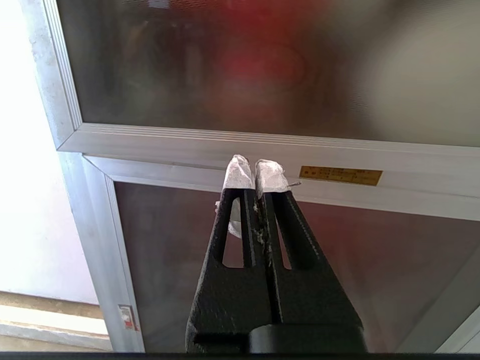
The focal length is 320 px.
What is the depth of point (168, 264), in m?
0.495
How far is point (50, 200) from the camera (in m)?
0.750
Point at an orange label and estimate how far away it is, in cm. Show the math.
Location: (339, 175)
Endpoints: (299, 173), (380, 178)
Size in the image = √((380 - 299)² + (178 - 173)²) = 81 px
Physical size ≈ 9.0 cm
Depth = focal length × physical size / size in the image = 320 × 9.0 / 81 = 35.6 cm
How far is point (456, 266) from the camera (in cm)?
43.6
